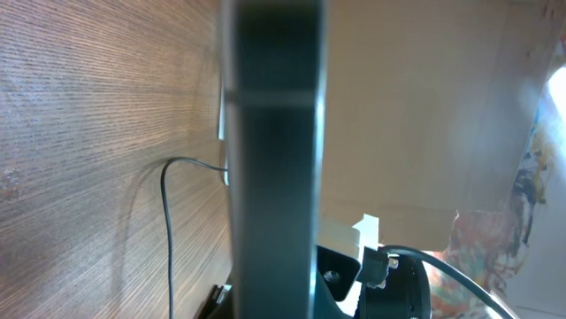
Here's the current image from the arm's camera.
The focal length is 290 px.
the phone at pixel (275, 133) z-depth	5 cm
viewer distance to the surface at (553, 112)	205 cm
measured depth of the surface at (388, 231)	94 cm
the surface at (209, 170) distance from viewpoint	47 cm
distance from the surface at (543, 264) to the phone at pixel (275, 133)	327 cm
